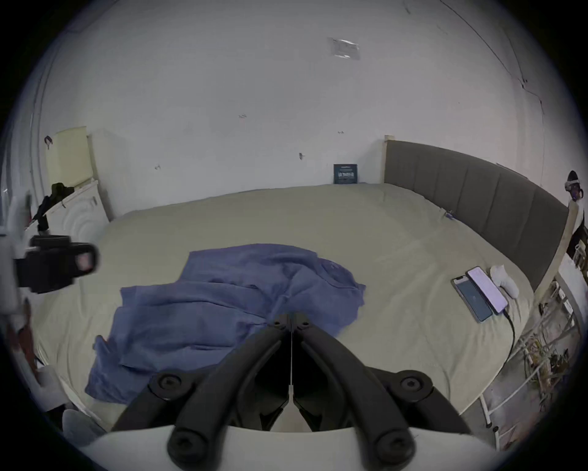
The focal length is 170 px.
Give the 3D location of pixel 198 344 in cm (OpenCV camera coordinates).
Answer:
(-15.7, 17.7, 22.1)

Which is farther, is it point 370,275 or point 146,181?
point 146,181

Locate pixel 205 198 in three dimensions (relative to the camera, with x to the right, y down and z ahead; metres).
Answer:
(-0.600, -0.255, 1.069)

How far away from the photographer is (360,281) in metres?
0.36

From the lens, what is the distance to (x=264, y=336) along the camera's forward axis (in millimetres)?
77

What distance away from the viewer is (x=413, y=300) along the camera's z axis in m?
0.30

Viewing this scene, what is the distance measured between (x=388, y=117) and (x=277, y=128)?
31.38 inches

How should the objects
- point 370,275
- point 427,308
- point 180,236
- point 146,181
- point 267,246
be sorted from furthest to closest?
point 146,181
point 180,236
point 267,246
point 370,275
point 427,308

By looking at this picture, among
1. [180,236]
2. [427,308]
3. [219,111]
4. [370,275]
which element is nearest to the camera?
[427,308]

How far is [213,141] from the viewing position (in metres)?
0.89

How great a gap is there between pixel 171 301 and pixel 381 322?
0.42 m

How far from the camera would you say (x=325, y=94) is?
0.84 metres

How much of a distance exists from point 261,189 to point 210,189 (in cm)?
34.9

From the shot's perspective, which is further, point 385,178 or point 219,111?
point 385,178

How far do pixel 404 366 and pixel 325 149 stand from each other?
1.14 metres

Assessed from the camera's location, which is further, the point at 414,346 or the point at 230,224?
the point at 230,224

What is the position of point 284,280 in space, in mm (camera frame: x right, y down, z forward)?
(-19, 87, 332)

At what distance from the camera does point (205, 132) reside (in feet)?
2.80

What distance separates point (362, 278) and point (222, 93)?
1.17m

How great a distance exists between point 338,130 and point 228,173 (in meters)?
0.76

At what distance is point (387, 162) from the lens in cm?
100.6

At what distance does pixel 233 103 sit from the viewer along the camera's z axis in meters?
0.80

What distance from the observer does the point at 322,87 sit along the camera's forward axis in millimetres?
813
